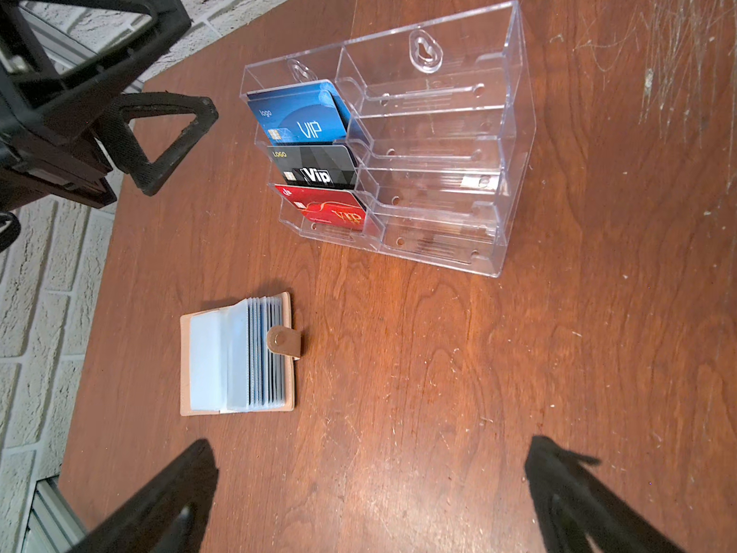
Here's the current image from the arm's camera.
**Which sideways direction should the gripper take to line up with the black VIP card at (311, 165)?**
Left

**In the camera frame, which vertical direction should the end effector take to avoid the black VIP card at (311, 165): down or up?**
Down

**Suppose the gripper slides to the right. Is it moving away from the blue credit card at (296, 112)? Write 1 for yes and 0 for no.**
1

